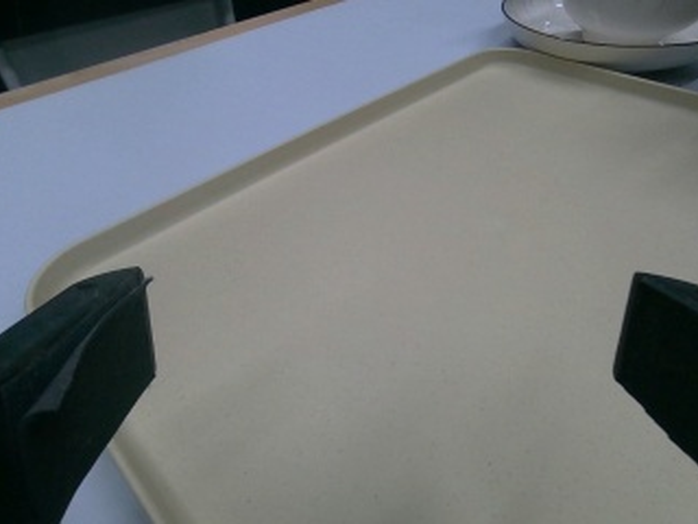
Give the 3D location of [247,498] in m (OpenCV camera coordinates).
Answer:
(-0.031, 0.073, 0.144)

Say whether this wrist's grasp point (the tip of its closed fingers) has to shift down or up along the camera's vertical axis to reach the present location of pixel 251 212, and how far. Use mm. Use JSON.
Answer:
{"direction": "up", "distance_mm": 33}

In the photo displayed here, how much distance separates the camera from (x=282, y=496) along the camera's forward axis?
0.145 metres

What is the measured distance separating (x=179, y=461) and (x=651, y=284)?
14.2 cm

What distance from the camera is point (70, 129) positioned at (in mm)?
327

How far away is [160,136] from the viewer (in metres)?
0.317

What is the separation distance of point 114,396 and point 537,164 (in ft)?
0.866

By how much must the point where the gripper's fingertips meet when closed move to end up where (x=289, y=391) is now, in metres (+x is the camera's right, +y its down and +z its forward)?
(-0.028, 0.040, 0.058)

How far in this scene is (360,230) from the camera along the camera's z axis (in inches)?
9.37

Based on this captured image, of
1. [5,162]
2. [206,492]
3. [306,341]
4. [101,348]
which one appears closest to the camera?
[101,348]

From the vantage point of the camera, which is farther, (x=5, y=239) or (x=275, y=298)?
(x=5, y=239)

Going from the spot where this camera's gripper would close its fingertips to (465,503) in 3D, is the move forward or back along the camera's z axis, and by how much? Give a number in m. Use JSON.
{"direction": "forward", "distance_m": 0.029}

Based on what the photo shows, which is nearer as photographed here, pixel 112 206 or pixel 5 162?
pixel 112 206

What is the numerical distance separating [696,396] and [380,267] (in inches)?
5.89

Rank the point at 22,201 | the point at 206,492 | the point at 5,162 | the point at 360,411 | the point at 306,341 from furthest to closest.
the point at 5,162 > the point at 22,201 > the point at 306,341 > the point at 360,411 > the point at 206,492

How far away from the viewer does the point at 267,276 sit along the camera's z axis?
0.215 meters

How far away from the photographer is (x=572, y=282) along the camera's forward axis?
0.209m

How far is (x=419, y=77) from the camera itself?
0.345 m

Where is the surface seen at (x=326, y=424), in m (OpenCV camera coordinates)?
(-0.008, 0.056, 0.162)

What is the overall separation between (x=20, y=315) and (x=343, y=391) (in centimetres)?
14.5

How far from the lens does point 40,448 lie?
56 millimetres

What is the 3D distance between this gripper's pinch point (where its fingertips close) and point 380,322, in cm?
8.4

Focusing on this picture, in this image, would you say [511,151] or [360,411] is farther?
[511,151]

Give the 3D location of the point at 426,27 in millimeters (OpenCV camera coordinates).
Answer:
(76, -232, 470)

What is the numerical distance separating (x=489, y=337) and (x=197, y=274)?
131mm

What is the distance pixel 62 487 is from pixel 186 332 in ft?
0.443

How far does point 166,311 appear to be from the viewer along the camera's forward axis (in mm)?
200
